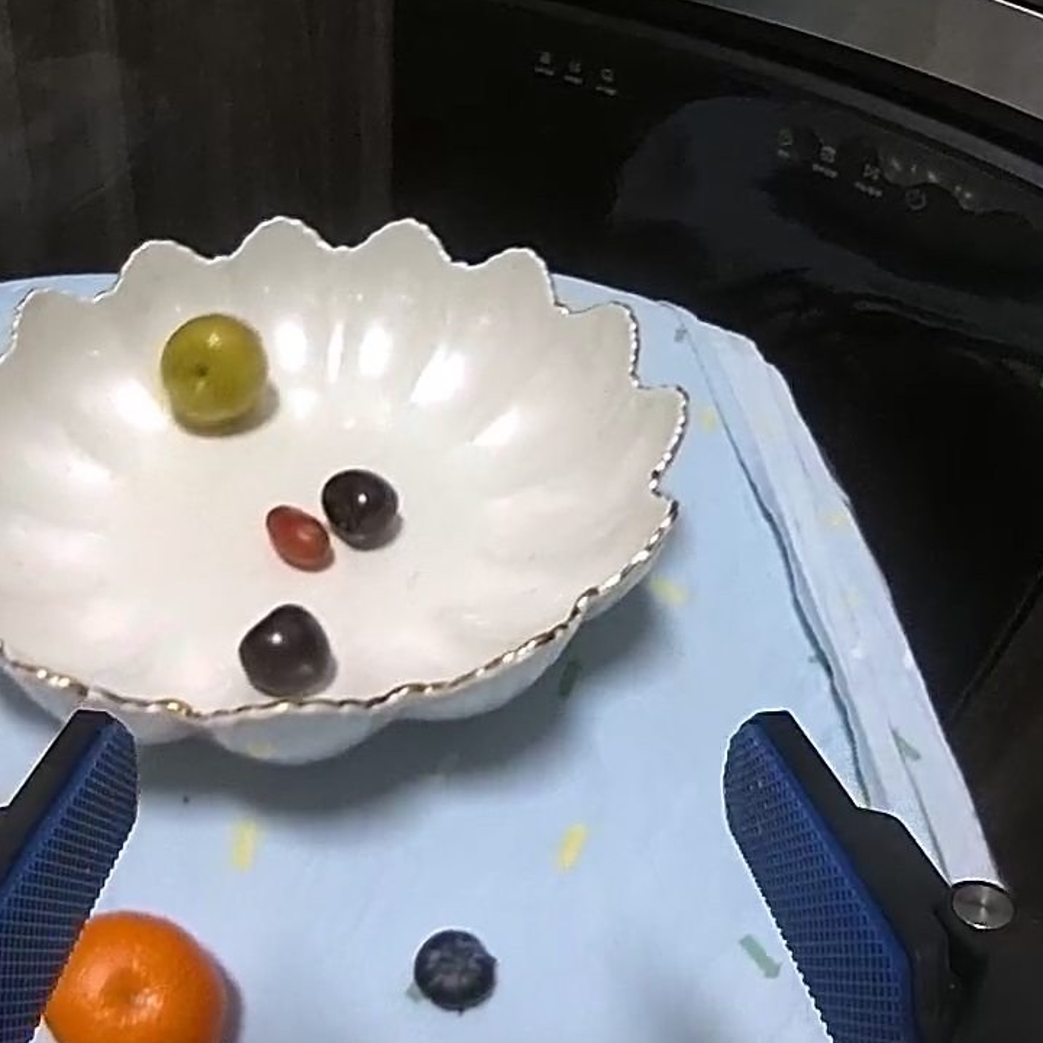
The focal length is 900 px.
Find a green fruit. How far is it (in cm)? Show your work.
Location: (213, 365)
Endpoints: (213, 313), (213, 429)
Size in pixels = 429 − 313 = 116 px
Physical size ≈ 5.0 cm
Depth = focal length × physical size / size in pixels = 900 × 5.0 / 116 = 38.8 cm
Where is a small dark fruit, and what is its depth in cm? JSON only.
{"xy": [286, 652], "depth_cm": 27.2}
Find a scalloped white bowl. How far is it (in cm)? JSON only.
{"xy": [93, 542], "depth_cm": 33.5}
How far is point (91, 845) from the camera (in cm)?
9.6
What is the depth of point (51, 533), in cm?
33.0
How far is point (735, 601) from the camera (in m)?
0.319
